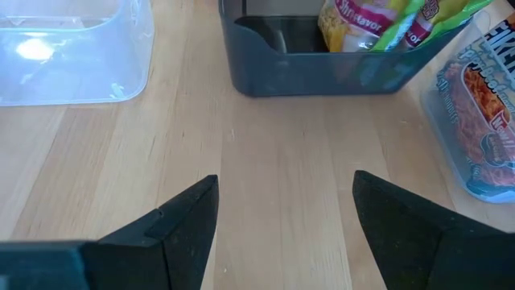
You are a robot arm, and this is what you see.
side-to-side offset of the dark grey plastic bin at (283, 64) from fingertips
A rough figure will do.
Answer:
right 1 cm
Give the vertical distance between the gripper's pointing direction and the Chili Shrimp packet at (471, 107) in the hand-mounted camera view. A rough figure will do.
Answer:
up 1 cm
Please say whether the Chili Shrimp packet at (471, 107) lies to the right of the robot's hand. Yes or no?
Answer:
yes
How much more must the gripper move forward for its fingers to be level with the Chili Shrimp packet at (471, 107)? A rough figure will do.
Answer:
around 11 cm
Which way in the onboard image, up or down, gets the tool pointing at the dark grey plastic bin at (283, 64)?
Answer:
up
